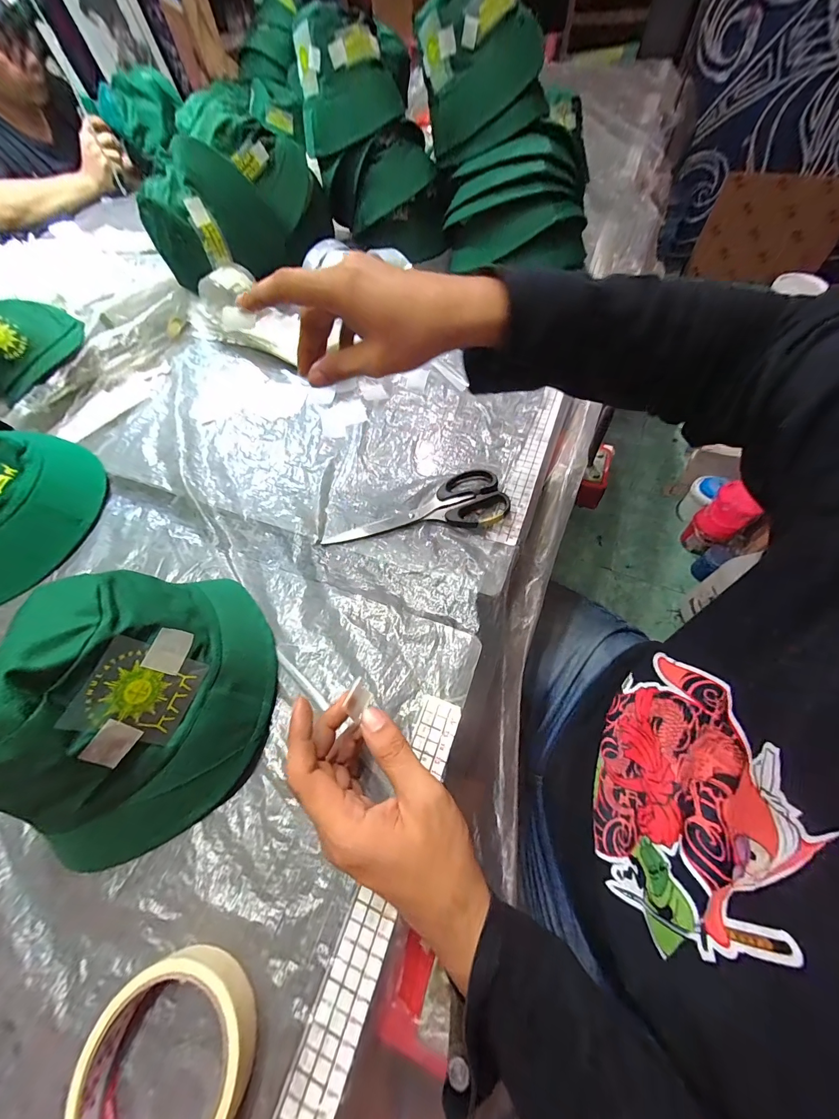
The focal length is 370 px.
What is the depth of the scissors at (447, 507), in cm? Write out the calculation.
Opposite edges: (323, 538), (503, 519)
True size across the line of sight ≈ 20.1 cm
Size in pixels = √((503 − 323)² + (538 − 519)²) = 181 px
Depth = focal length × true size / size in pixels = 370 × 20.1 / 181 = 41.1 cm
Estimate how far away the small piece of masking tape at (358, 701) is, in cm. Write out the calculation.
Opposite edges: (368, 688), (348, 720)
True size across the line of sight ≈ 2.7 cm
Size in pixels = √((368 − 348)² + (720 − 688)²) = 38 px
Depth = focal length × true size / size in pixels = 370 × 2.7 / 38 = 26.3 cm
